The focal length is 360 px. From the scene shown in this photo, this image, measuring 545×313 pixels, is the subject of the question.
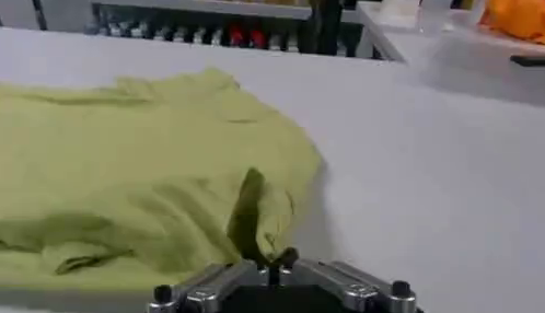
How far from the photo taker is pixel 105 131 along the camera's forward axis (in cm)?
37.3

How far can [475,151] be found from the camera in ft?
1.400

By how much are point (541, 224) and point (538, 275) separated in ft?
0.227

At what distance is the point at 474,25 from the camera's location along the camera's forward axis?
98.1cm

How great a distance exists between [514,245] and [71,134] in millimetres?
433

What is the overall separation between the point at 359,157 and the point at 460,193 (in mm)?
105

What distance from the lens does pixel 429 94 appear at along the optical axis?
551 mm

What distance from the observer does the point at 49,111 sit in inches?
15.56

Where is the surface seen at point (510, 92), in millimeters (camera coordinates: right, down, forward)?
(385, -103, 593)

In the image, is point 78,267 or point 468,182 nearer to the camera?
point 78,267

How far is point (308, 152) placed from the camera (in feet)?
1.193

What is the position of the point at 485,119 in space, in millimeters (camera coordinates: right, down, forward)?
(290, -49, 498)

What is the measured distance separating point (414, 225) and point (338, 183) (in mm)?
79

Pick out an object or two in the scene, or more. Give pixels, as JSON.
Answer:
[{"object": "cloth", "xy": [104, 189]}]

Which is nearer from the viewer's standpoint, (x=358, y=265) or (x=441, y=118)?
(x=358, y=265)

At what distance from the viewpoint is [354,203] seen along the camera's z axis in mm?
331

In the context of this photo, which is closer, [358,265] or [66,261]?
[66,261]

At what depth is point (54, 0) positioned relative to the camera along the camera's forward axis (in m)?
1.226
